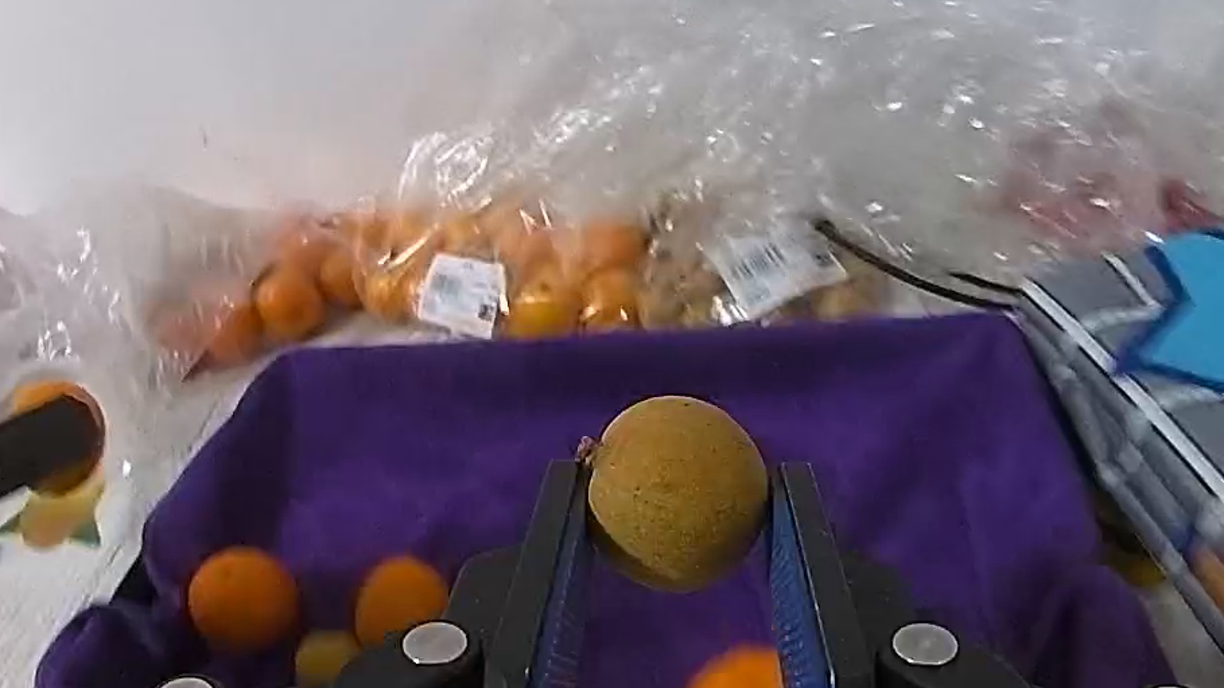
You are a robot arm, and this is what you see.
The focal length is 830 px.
In this gripper camera view, is the yellow-green fruit near 675,474 narrow enough to fit between fingers that open to 0.4 inches? Reply YES or NO. -> NO
I need the yellow-green fruit near 675,474 at the purple towel near 345,462. Do I move it left or right in the picture? -> Left
To reach the purple towel near 345,462, which is stationary, would the yellow-green fruit near 675,474 move closer to the camera or farther from the camera? -> Farther
